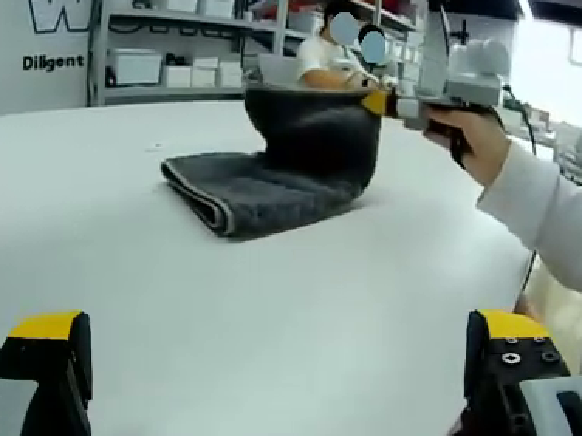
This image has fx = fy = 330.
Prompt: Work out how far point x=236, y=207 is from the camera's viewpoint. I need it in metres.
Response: 0.309 m.

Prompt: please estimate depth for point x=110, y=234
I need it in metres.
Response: 0.285 m.

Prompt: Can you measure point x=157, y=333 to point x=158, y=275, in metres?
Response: 0.063 m.

